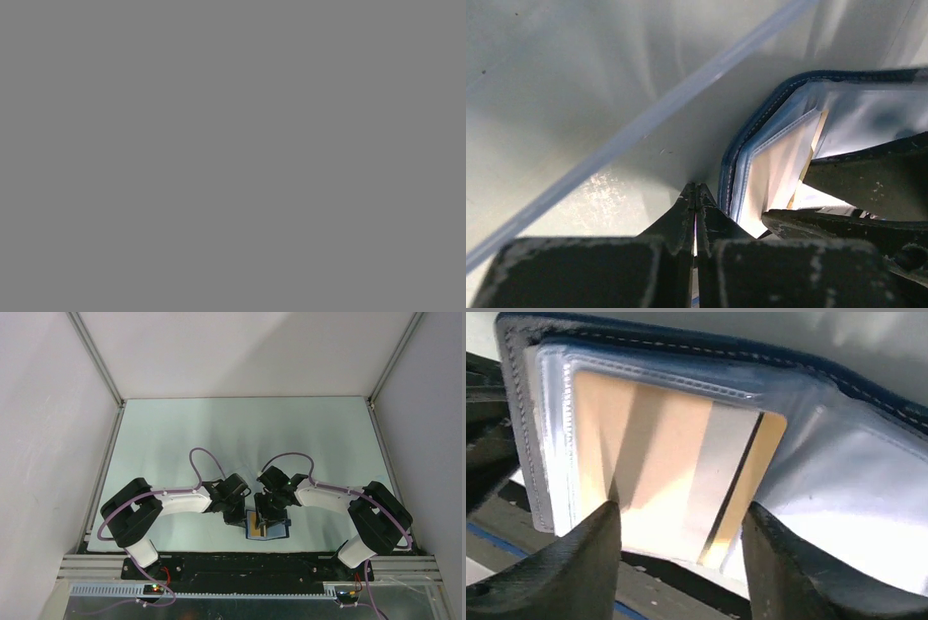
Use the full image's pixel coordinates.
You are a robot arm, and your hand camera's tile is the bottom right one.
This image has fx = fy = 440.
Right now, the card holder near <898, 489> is 2.7 inches from the gripper tips.
